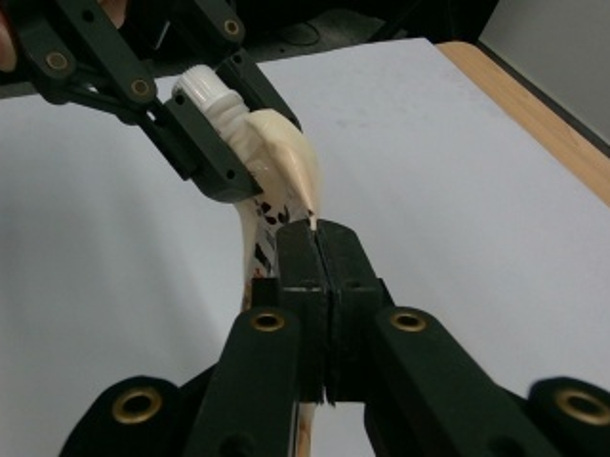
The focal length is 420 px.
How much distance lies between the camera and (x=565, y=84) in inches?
54.91

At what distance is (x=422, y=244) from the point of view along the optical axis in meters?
0.336

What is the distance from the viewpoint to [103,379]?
0.242m

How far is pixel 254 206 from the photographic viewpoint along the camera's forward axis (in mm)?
130

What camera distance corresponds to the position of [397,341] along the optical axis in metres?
0.064

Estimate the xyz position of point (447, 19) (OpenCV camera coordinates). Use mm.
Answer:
(452, -670, 1354)

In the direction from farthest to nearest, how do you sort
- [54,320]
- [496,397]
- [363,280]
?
[54,320] > [363,280] > [496,397]

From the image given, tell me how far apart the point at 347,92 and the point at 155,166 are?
220mm

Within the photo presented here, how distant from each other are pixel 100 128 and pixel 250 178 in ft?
1.006

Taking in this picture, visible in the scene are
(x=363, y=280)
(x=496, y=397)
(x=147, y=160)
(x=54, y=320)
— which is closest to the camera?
(x=496, y=397)

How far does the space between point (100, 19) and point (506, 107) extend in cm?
48.3

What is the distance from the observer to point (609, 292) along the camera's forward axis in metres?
0.332

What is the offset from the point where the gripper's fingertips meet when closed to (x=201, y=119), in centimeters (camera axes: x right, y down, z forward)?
(-3.4, -4.1, 1.6)

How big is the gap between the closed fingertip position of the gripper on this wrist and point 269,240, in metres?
0.020

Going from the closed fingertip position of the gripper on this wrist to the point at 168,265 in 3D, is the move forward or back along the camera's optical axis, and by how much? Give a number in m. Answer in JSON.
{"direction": "forward", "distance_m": 0.181}

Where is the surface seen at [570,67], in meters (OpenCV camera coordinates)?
(0.836, -0.509, 1.360)

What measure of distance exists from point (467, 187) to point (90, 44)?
0.339 m

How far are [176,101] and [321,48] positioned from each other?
5.338 ft

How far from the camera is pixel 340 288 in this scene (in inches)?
2.96

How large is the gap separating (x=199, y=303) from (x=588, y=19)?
1498 millimetres

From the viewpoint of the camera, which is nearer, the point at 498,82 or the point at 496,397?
the point at 496,397

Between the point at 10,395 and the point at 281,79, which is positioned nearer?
the point at 10,395

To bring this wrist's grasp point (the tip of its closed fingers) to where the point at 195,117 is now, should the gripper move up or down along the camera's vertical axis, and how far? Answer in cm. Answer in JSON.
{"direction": "up", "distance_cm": 4.2}

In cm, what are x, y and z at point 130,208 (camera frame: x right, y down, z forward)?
(-13.9, -1.6, 32.0)

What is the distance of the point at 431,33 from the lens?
1.421m

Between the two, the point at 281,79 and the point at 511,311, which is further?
the point at 281,79

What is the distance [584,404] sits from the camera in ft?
0.183
